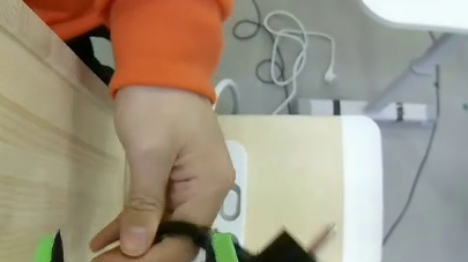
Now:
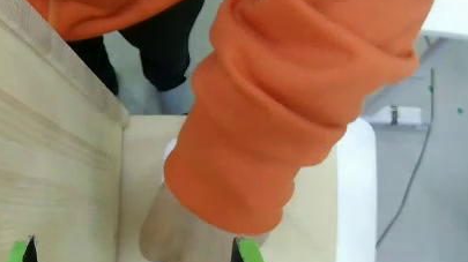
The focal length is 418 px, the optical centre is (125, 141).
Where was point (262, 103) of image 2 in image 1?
moved
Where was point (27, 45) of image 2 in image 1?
[26, 49]
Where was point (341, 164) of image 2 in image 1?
[347, 163]
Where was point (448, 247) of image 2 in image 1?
[456, 244]
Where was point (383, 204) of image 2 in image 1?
[389, 202]
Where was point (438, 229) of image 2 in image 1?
[445, 226]
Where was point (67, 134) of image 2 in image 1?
[69, 137]
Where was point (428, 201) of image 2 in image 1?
[434, 198]
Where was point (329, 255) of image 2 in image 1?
[336, 255]
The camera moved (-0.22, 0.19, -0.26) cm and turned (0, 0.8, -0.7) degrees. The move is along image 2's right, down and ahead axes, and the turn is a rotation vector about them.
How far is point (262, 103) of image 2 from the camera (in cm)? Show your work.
Match in image 1: it moved, so can't triangulate
Depth ≈ 19.4 cm
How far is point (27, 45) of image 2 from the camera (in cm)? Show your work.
Match in image 1: (26, 49)
Lens distortion: small
With the camera's turn undone = (26, 49) rotated by (0, -0.8, 0.7) degrees = (21, 47)
Shift in x = 21 - 27 = -6 px, too small to triangulate
Depth ≈ 20.1 cm
